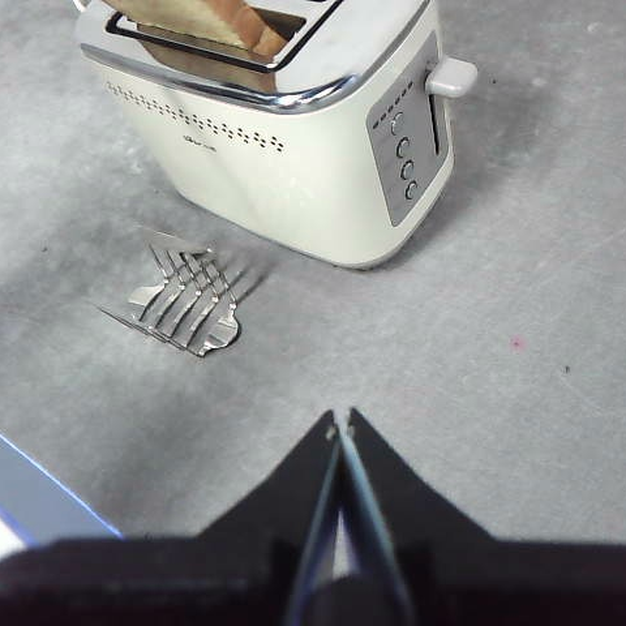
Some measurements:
How far is the toaster from the end effector fingertips, in centimeters? Number only.
25.9
